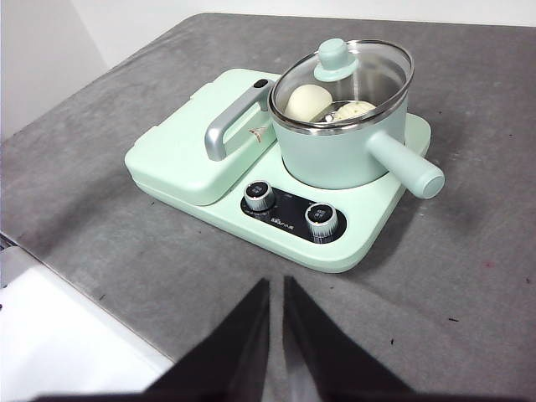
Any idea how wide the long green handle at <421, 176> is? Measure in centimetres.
2.8 centimeters
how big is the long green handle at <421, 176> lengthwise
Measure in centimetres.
8.5 centimeters
